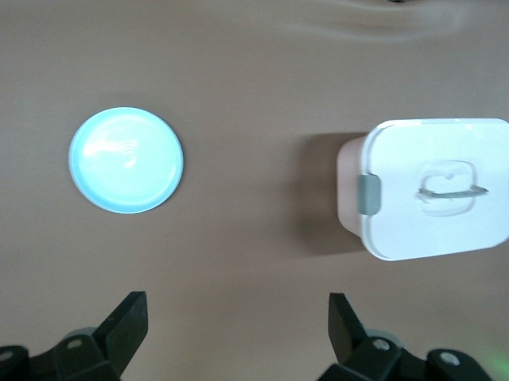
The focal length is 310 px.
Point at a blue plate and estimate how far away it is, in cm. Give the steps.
Location: (126, 158)
Edges: (69, 160), (183, 160)
Size in pixels = 183 - 69 = 114 px
Physical size ≈ 19.0 cm
Distance from the camera = focal length × physical size / size in pixels = 310 × 19.0 / 114 = 51.7 cm
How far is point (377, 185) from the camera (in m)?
0.498
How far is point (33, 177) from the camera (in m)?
0.523
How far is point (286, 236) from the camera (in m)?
0.638
